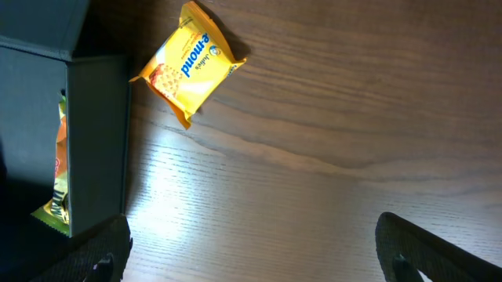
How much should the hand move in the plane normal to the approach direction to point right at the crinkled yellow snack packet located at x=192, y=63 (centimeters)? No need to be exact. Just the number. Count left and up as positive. +4, +4
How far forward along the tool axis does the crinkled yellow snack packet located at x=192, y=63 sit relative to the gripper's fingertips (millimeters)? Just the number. 125
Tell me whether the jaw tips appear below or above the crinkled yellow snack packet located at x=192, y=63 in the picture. below
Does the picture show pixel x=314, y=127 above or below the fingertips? above
